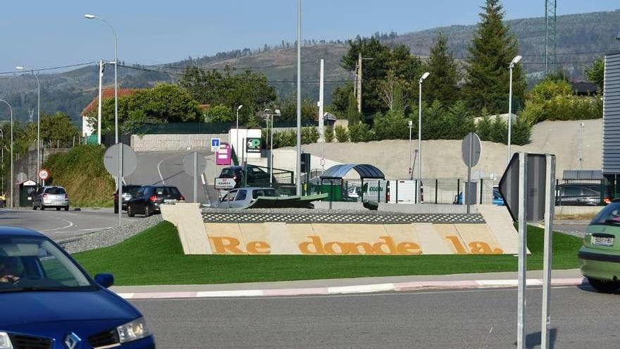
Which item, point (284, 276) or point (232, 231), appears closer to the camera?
point (284, 276)

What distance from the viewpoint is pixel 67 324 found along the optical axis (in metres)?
7.29

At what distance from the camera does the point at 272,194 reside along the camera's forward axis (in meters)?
38.4

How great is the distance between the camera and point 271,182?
5388cm

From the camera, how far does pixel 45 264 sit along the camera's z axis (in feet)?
28.8

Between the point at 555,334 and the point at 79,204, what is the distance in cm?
6906

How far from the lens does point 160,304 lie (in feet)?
49.2

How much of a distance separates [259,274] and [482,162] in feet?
200

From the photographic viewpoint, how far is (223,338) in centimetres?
1172

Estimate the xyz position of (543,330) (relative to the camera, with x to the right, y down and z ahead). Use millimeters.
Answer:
(2242, 1495, 9406)

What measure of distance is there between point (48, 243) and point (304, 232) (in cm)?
1584

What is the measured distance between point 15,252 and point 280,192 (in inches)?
1426

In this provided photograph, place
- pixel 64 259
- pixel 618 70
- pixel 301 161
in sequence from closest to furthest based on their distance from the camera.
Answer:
pixel 64 259, pixel 301 161, pixel 618 70

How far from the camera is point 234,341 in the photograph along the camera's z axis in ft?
37.7

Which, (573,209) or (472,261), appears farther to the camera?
(573,209)

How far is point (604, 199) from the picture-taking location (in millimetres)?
48688

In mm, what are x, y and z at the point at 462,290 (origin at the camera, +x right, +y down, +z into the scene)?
(2591, 1974, 16641)

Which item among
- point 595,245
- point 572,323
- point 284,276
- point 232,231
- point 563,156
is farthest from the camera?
point 563,156

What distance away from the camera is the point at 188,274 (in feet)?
64.6

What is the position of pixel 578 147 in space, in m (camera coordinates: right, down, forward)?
(21.22, -2.18, 77.56)

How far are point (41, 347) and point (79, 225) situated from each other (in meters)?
35.4

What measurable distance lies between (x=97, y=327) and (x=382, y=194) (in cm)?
3872

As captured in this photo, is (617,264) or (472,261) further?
(472,261)
